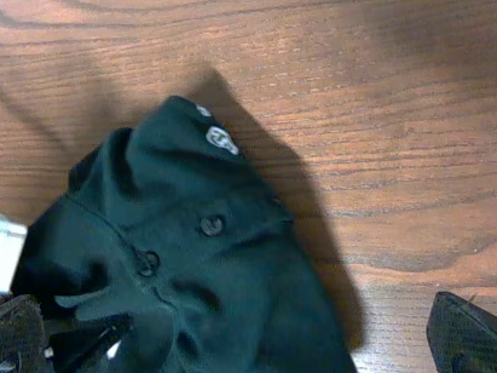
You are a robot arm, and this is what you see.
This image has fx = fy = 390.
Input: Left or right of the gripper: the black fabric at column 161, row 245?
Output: left
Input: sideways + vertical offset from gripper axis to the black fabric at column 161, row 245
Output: left: 4.6 cm, down: 7.1 cm
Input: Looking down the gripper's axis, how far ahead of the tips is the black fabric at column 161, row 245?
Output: 14.1 cm
